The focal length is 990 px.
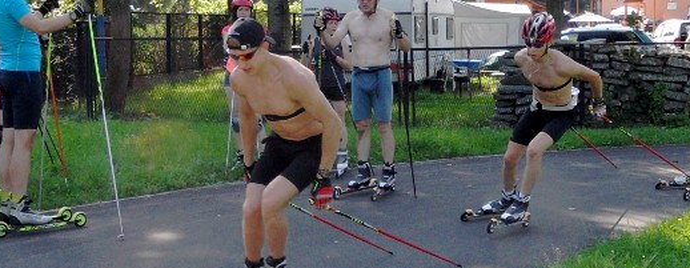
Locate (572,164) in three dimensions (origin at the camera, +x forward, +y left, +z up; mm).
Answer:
(12872, -2859, -390)

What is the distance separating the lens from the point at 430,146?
1397 centimetres

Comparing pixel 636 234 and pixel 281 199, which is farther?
pixel 636 234

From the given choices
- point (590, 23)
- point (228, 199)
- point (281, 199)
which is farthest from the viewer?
point (590, 23)

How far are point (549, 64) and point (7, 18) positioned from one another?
4.61 metres

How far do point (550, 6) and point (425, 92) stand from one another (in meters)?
3.73

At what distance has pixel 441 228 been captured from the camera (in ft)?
28.0

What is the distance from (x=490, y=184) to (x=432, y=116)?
22.1 ft

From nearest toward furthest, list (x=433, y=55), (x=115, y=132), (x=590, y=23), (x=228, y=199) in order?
(x=228, y=199) → (x=115, y=132) → (x=433, y=55) → (x=590, y=23)

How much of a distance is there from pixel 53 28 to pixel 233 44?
261 cm

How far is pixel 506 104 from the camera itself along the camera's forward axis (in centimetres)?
1722

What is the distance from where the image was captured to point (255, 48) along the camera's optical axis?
5.67 metres

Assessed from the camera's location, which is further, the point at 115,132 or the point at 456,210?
the point at 115,132

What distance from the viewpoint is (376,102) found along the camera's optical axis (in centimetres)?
1047

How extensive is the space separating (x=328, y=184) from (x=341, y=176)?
5.55 m

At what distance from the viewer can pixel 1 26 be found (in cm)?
784

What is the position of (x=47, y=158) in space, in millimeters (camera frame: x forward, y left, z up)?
(11731, 3611, -291)

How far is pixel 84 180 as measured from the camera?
33.9 feet

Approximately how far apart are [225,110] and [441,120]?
12.9 feet

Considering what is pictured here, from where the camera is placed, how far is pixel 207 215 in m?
9.08

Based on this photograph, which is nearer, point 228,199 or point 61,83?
point 228,199

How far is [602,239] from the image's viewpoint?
8120 mm

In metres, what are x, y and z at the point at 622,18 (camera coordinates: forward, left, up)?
(57.68, -15.57, 6.53)
